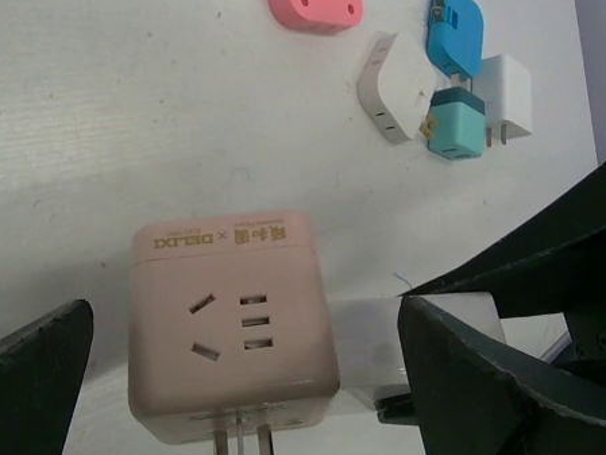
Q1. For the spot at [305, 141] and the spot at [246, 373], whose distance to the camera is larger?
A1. The spot at [305, 141]

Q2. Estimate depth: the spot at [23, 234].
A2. About 7.5 inches

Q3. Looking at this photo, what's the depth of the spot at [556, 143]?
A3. About 22.5 inches

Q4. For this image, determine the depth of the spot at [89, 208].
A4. About 8.3 inches

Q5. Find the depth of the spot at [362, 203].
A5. About 13.2 inches

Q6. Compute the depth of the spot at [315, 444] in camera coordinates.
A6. About 11.6 inches

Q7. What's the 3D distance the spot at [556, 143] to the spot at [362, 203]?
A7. About 13.4 inches

